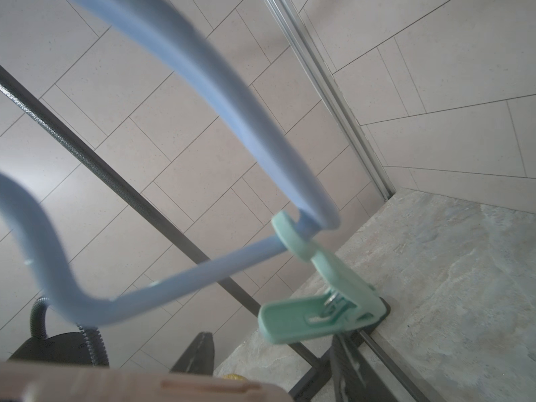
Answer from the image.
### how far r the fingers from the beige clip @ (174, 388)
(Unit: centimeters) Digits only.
4.7

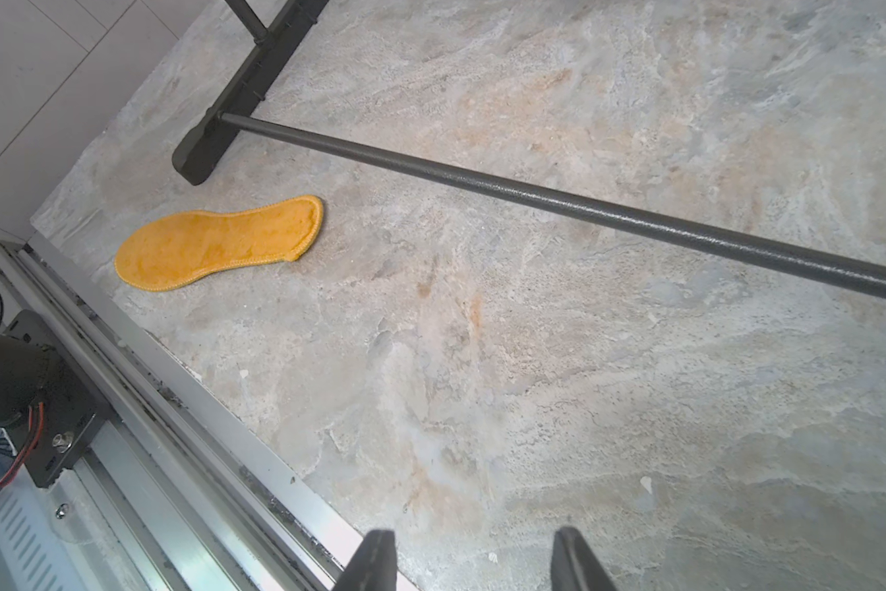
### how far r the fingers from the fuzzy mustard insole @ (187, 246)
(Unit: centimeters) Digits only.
40.3

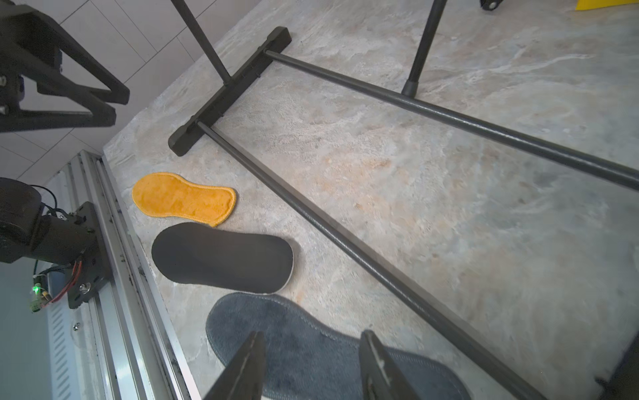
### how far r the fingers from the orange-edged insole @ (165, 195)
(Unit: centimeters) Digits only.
39.1

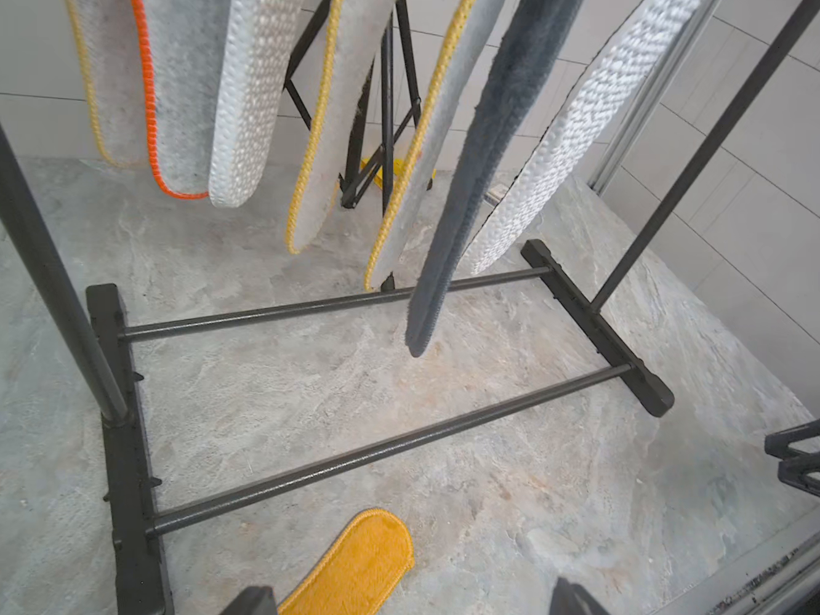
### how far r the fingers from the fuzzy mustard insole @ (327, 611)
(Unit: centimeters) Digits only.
24.7

